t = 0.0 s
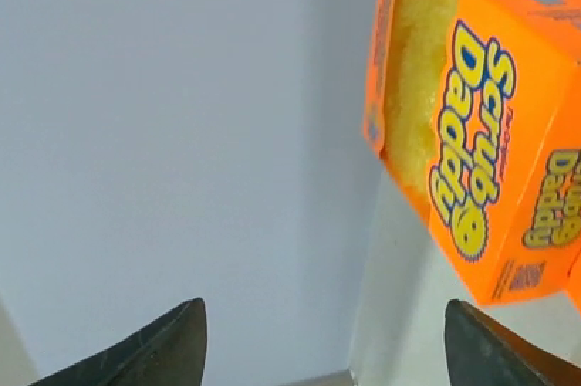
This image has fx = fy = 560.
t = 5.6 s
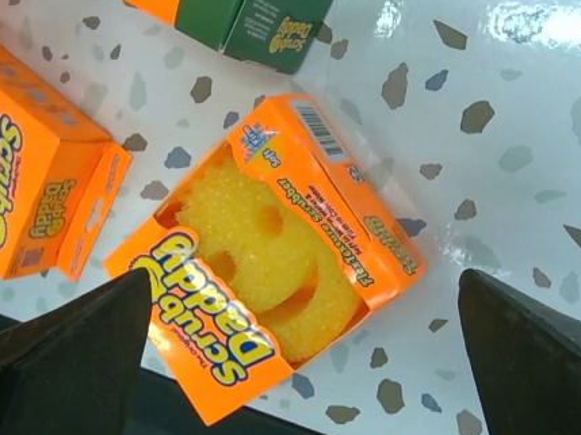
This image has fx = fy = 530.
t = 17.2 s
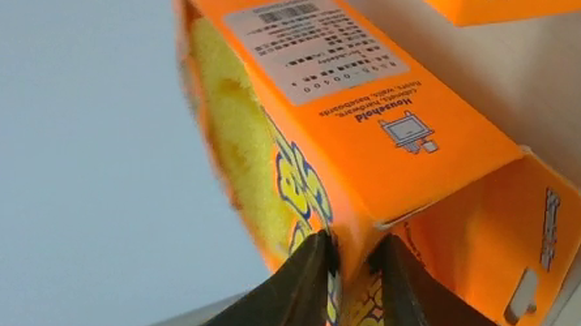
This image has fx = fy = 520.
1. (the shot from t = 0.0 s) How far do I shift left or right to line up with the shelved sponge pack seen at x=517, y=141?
6.2 cm right
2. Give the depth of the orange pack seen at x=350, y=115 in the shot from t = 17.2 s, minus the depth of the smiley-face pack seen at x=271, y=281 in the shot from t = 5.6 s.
-12.2 cm
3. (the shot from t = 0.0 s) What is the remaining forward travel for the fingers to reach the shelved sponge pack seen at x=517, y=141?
6.0 cm
